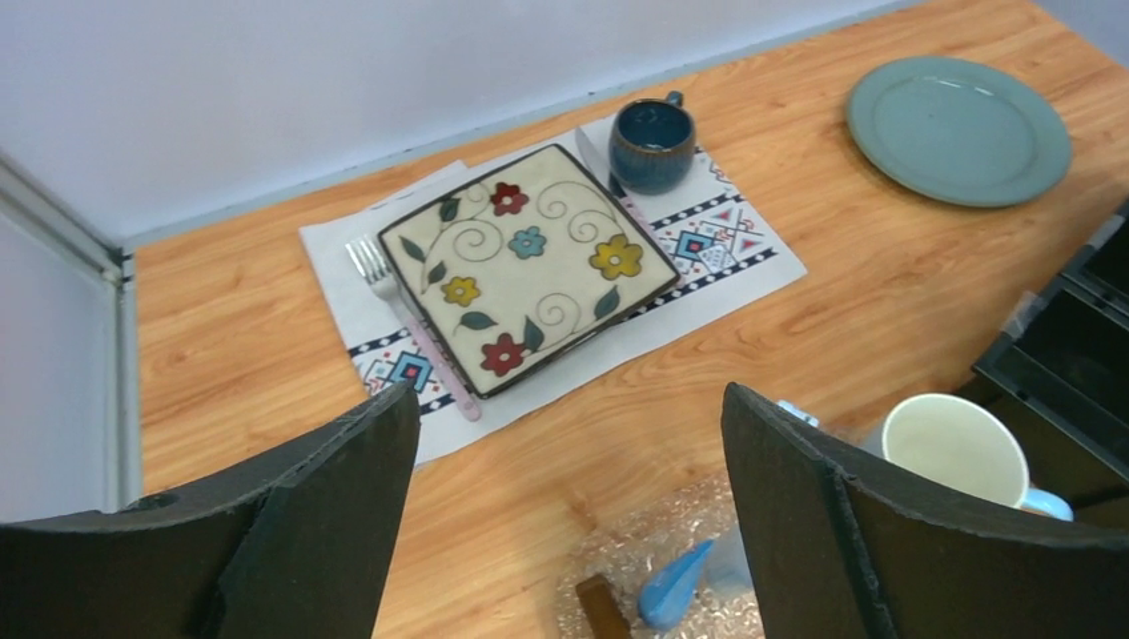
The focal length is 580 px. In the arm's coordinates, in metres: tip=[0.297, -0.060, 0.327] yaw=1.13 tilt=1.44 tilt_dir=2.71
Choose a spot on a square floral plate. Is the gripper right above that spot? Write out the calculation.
Square floral plate: pixel (527, 262)
Spot straight below the gripper: (601, 575)
Gap right in the picture: about -0.065 m
Gap up in the picture: about 0.269 m
Picture right, in the arm's axes = (cos(yaw), sin(yaw)) = (cos(1.13), sin(1.13)) = (0.427, 0.904)
Picture up, in the arm's axes = (-sin(yaw), cos(yaw)) = (-0.904, 0.427)
Move = gap right * picture right + gap up * picture up = -0.065 * (0.427, 0.904) + 0.269 * (-0.904, 0.427) = (-0.271, 0.056) m
Goal = tip + move = (0.297, -0.060) + (-0.271, 0.056) = (0.026, -0.004) m
Length of the move = sqrt((-0.271)^2 + 0.056^2) = 0.277 m
Lined up (within 0.02 m)? 0.277 >= 0.02, so no
